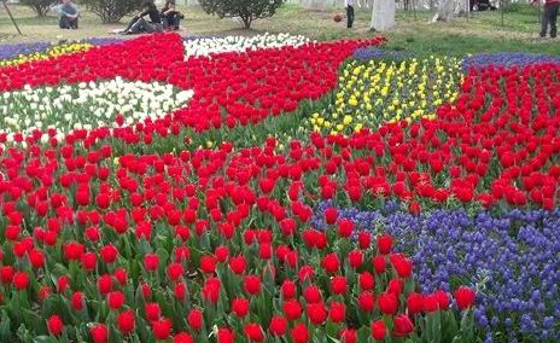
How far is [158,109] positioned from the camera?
327 inches

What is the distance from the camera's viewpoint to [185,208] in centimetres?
466

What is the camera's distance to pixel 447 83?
381 inches

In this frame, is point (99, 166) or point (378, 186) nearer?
point (378, 186)

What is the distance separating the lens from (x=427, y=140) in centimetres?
585

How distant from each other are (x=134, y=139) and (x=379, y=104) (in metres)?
3.26

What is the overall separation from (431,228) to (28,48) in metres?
12.7

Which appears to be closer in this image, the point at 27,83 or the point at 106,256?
the point at 106,256

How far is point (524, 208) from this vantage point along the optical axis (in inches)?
184

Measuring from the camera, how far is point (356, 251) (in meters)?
3.65

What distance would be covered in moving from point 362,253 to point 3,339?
1.85m

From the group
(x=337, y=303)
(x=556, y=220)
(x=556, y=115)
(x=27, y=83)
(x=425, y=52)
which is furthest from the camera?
(x=425, y=52)

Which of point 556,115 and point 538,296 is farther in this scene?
point 556,115

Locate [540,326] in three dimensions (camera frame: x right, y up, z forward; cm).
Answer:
(119, -71, 342)

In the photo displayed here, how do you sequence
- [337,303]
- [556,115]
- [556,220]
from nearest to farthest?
1. [337,303]
2. [556,220]
3. [556,115]

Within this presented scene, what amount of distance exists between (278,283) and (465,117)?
3.55 metres

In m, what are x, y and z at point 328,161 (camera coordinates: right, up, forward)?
(0.35, 0.07, 5.23)

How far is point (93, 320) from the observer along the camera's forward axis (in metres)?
3.52

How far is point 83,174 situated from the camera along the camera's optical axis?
15.9 feet

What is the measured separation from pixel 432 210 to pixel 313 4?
902 inches

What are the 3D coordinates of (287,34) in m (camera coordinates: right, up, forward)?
(0.19, 3.31, 17.61)

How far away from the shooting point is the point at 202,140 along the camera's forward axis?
6.60 meters

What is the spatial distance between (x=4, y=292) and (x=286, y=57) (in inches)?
335
